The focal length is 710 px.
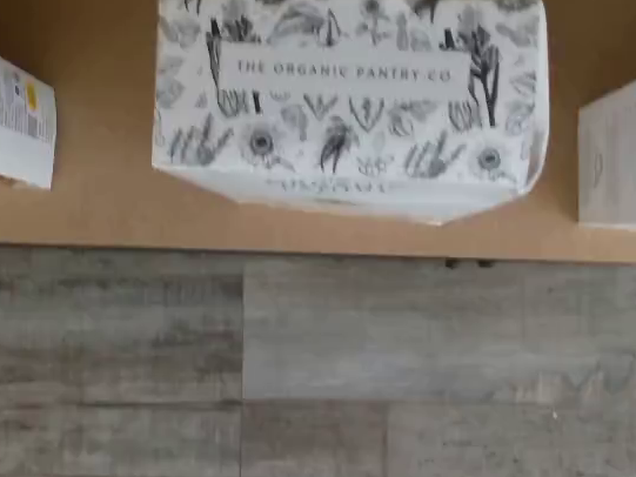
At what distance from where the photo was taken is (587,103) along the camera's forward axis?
1.310 ft

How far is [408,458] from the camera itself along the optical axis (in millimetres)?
469

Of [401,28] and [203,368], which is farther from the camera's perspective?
[203,368]

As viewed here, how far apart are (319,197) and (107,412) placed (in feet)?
0.923

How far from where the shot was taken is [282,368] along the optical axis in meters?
0.474

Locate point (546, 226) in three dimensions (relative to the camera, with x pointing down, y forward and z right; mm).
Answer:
(-7, 400, 128)

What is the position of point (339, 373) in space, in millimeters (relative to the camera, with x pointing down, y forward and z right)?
(90, 472, 14)

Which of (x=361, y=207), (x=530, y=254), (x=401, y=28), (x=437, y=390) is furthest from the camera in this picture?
(x=437, y=390)

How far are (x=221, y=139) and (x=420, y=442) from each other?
1.026ft

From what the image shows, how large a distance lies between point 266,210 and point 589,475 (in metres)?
0.273

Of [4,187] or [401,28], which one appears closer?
[401,28]

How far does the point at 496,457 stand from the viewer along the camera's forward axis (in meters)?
0.467

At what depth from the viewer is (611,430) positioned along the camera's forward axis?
1.524 feet

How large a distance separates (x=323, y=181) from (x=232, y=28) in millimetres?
56

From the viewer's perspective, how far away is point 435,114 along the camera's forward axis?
0.215m

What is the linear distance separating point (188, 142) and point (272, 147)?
27 millimetres

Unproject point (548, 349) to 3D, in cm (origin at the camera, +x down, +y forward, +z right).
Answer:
(7.3, 46.8, 15.1)

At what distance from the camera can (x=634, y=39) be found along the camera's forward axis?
39.9 centimetres

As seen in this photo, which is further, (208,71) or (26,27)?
(26,27)

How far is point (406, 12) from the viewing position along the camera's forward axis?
0.702 ft

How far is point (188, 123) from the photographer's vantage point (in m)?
0.223

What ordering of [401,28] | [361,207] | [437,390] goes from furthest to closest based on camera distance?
1. [437,390]
2. [361,207]
3. [401,28]

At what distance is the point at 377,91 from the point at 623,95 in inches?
6.77
